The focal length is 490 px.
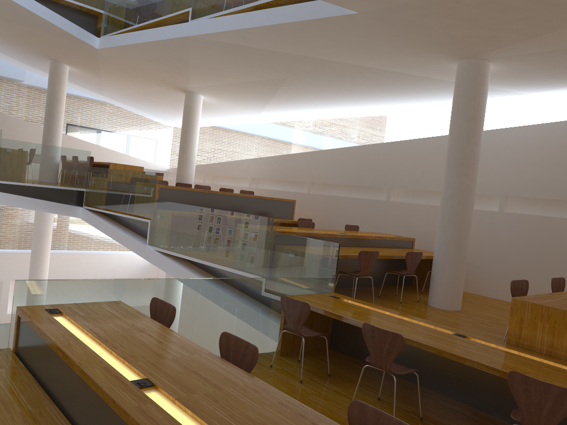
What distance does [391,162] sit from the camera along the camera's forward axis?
9.46 meters

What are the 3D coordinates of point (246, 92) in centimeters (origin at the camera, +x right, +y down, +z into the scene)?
(-81, -259, 1059)

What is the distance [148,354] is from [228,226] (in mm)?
4022

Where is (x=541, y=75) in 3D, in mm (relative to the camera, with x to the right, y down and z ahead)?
(3467, -1843, 6605)

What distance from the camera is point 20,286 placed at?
3.56m

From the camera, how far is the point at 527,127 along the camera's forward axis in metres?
7.59

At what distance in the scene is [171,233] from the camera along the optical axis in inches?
304

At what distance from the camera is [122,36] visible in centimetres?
911

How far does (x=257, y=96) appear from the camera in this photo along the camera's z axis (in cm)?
1070

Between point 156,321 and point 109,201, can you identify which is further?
point 109,201

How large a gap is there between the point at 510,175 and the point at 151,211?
5814mm

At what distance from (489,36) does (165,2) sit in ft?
17.5

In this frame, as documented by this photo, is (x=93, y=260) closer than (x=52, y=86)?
No

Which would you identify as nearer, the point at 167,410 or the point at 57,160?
the point at 167,410

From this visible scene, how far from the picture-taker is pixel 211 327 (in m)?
4.55

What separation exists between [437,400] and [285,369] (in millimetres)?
1348

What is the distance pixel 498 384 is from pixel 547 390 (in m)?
1.26

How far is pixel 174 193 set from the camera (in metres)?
8.41

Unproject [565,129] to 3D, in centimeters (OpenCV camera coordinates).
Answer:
(412, -122, 719)

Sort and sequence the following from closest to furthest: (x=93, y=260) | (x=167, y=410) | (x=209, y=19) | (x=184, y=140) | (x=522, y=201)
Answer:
(x=167, y=410), (x=209, y=19), (x=522, y=201), (x=184, y=140), (x=93, y=260)

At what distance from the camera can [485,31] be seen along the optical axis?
5.33m

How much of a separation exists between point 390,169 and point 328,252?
441 centimetres

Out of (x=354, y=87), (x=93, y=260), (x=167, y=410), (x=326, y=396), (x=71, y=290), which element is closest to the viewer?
(x=167, y=410)
